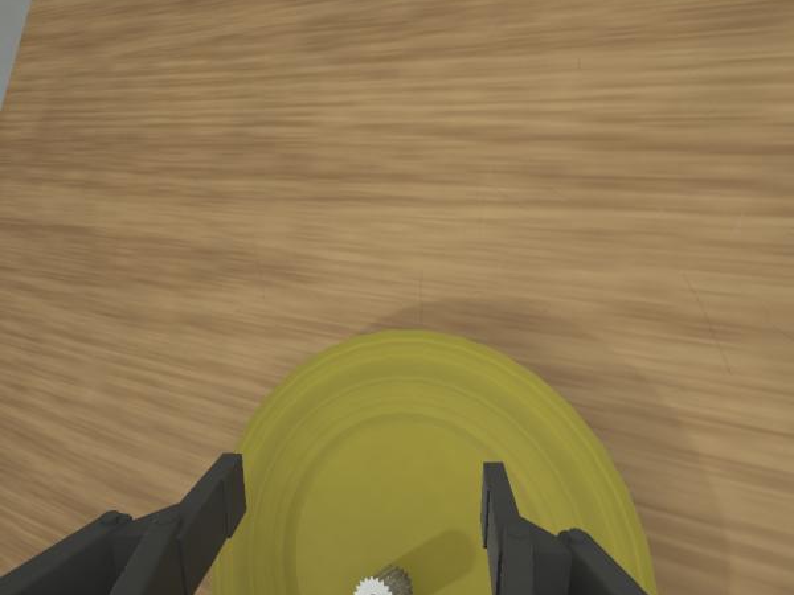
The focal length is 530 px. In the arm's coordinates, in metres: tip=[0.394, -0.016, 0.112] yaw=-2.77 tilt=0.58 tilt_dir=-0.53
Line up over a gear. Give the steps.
Gear: pixel (384, 594)
Where the gripper would land: (471, 454)
Gap right in the image ~ -0.037 m
Gap up in the image ~ -0.067 m
Image right, in the arm's axes = (cos(yaw), sin(yaw)) = (cos(-2.77), sin(-2.77)) = (-0.932, -0.363)
Image up, in the arm's axes = (-sin(yaw), cos(yaw)) = (0.363, -0.932)
Move = gap right * image right + gap up * image up = -0.037 * (-0.932, -0.363) + (-0.067) * (0.363, -0.932) = (0.010, 0.076) m
Goal = tip + move = (0.394, -0.016) + (0.010, 0.076) = (0.404, 0.060) m
Length of the move = sqrt(0.010**2 + 0.076**2) = 0.077 m
Already lined up (within 0.02 m)? 0.077 >= 0.02, so no
